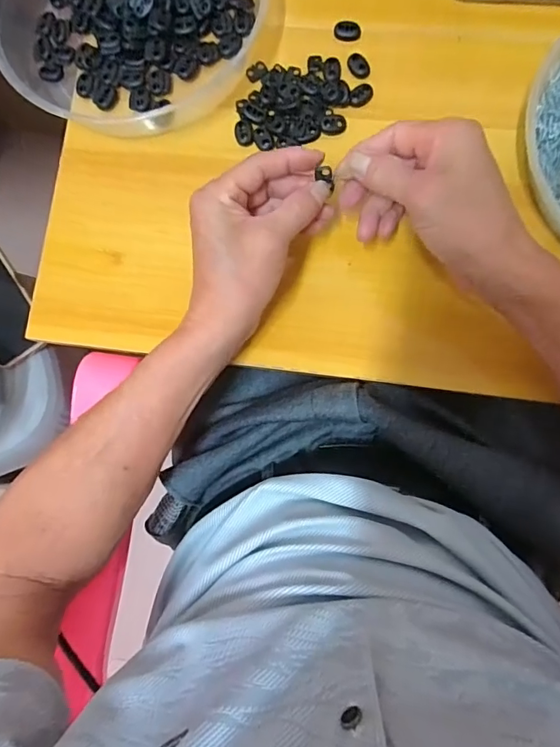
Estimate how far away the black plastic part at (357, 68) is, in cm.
37.9
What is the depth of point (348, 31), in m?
0.381
